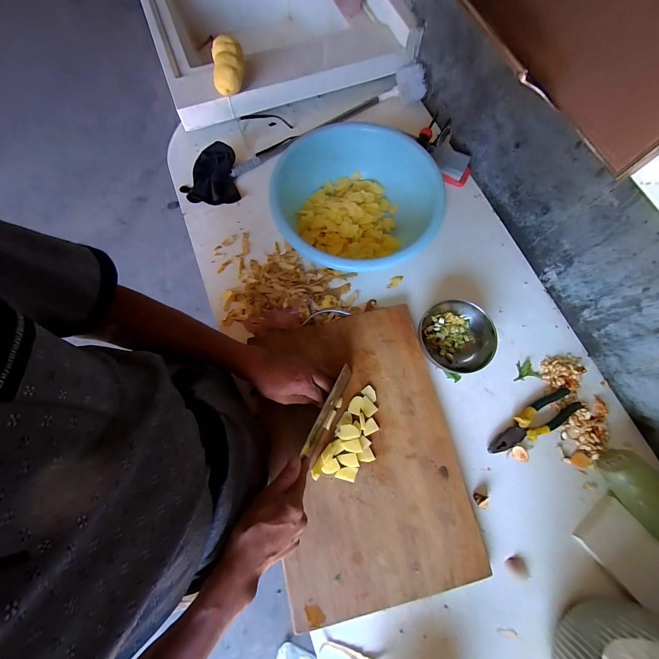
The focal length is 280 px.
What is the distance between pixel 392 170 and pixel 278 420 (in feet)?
1.940

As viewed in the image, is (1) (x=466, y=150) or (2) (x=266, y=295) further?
(1) (x=466, y=150)

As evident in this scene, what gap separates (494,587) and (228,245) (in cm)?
81.8

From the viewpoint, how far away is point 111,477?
0.673ft

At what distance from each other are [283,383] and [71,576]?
0.945 feet

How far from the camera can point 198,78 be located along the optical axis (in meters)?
0.677

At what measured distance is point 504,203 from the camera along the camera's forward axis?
63.5 centimetres

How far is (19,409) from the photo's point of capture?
0.569 ft

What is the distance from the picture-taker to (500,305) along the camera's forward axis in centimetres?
60.1

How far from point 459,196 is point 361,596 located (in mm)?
822

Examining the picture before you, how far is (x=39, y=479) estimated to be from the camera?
6.89 inches

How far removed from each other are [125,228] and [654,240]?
2153 mm

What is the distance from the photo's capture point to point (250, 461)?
399 millimetres

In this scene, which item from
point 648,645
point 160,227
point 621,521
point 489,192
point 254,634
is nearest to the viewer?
point 648,645

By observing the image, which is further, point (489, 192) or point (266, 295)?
point (489, 192)

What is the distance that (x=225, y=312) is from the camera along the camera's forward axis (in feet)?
1.940

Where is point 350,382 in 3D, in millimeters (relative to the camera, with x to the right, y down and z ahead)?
(39, 100, 531)

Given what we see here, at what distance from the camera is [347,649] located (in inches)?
17.43

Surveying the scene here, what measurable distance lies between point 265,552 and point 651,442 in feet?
2.341

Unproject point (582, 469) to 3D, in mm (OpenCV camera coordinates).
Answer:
(466, 258, 513)

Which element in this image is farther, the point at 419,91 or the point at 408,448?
the point at 419,91

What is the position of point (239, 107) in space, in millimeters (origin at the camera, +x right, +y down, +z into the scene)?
(-217, -538, 676)

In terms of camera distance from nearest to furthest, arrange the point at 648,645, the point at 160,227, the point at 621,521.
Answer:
the point at 648,645
the point at 621,521
the point at 160,227
